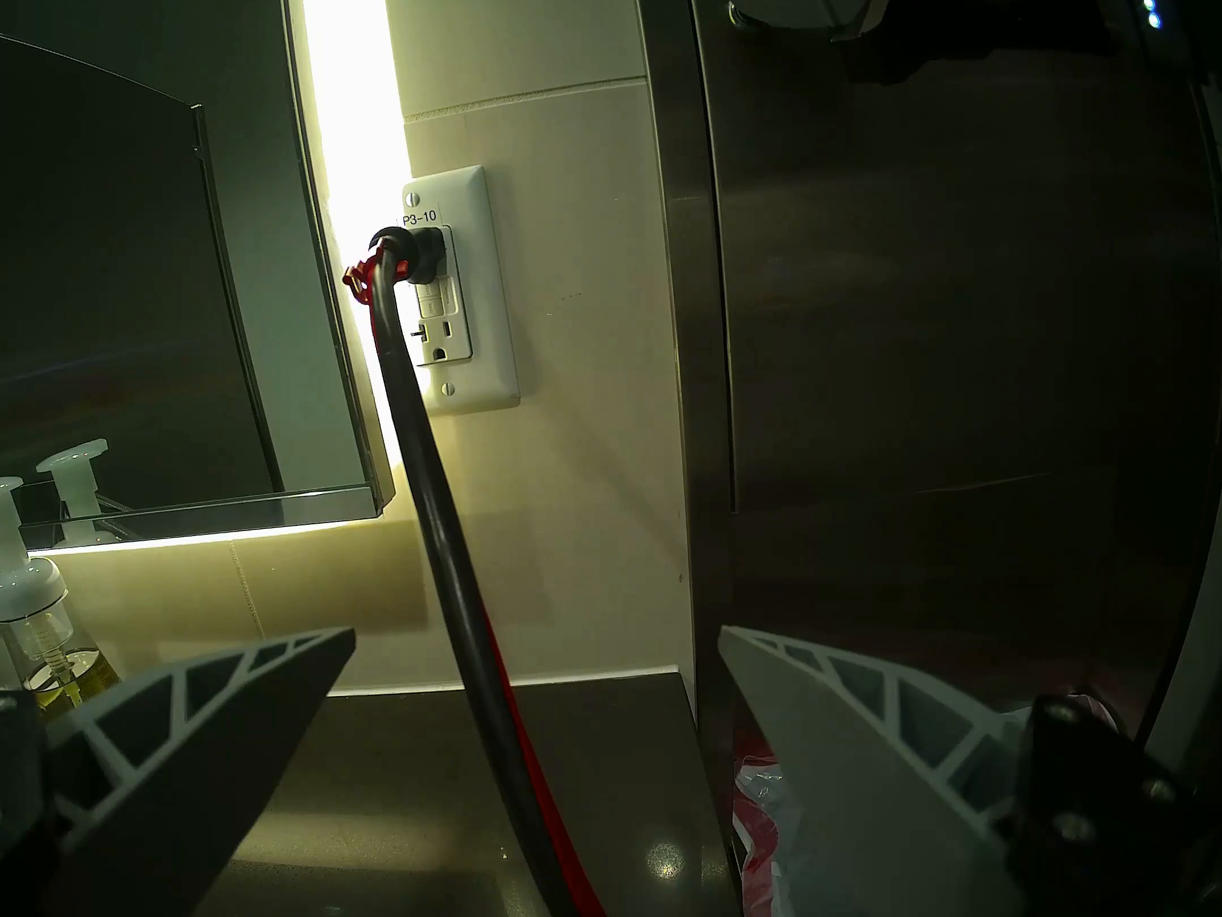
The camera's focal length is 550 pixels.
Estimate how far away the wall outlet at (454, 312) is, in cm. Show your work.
True span ≈ 12.1 cm
Opposite edges: (434, 175), (470, 411)
Span in the image = √((470 - 434)² + (411 - 175)²) = 239 px
Distance = focal length · true span / span in the image = 550 · 12.1 / 239 = 27.8 cm
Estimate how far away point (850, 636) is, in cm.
33.6
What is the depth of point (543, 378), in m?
0.30
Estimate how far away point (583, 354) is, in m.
0.29
